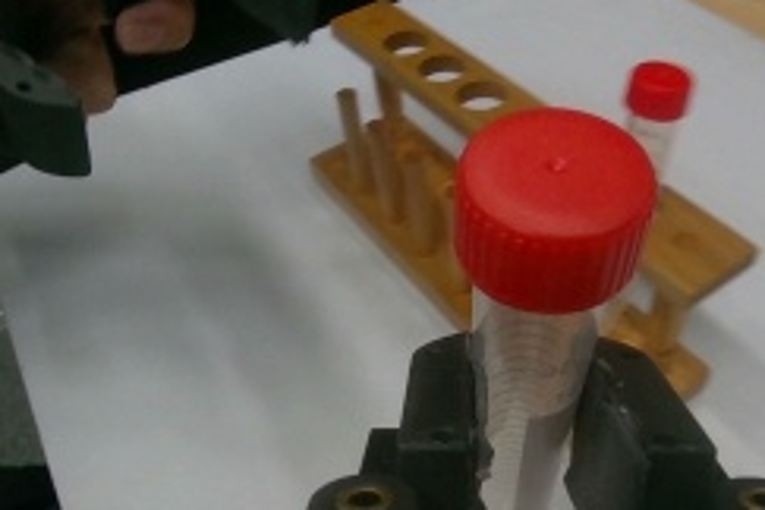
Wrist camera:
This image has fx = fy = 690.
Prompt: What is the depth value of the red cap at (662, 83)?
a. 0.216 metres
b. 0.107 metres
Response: a

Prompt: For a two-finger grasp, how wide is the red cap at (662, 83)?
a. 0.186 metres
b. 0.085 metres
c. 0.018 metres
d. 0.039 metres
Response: c

